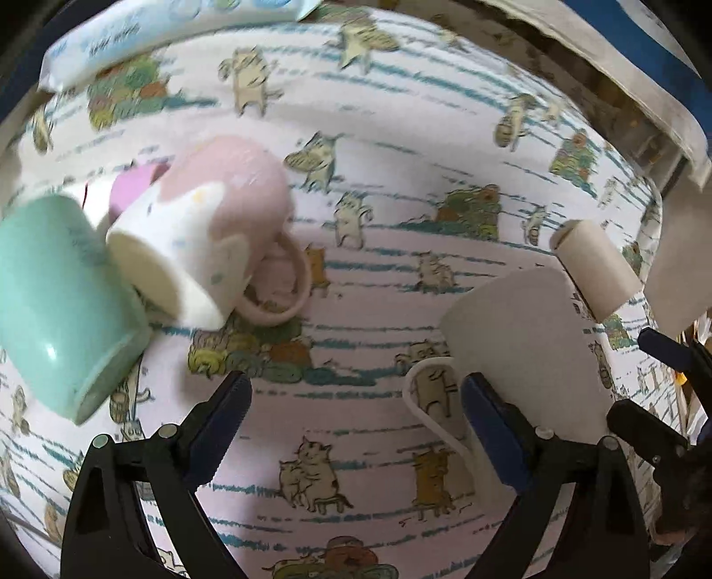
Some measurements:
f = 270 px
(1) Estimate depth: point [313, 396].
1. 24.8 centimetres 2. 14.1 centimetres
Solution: 2
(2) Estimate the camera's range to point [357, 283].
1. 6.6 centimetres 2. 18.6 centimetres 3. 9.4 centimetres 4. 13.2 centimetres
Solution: 2
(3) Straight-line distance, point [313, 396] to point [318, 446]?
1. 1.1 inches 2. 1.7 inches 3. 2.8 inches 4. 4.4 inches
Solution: 1
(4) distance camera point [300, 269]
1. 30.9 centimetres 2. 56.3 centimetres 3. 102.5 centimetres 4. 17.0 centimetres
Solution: 4
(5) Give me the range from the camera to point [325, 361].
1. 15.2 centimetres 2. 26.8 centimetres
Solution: 1
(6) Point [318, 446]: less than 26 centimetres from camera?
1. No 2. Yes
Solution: 2
